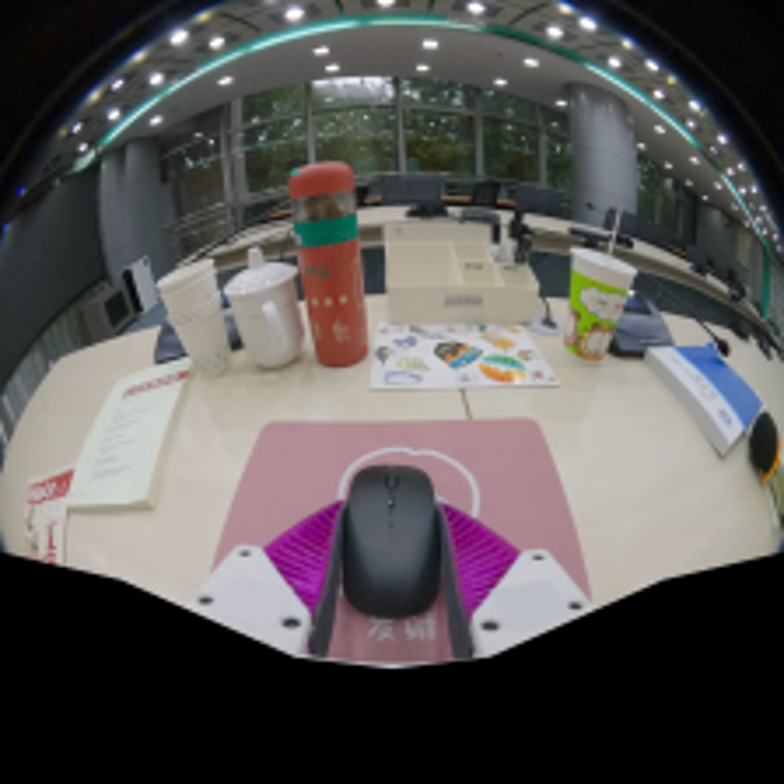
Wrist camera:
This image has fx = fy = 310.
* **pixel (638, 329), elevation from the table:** 0.030 m
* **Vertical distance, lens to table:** 0.198 m
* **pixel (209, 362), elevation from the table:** 0.022 m
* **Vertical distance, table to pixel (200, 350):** 0.043 m
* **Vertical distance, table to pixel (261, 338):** 0.050 m
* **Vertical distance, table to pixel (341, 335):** 0.042 m
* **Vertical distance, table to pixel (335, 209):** 0.175 m
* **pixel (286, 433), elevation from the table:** 0.000 m
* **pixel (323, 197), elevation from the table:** 0.189 m
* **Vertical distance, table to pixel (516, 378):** 0.000 m
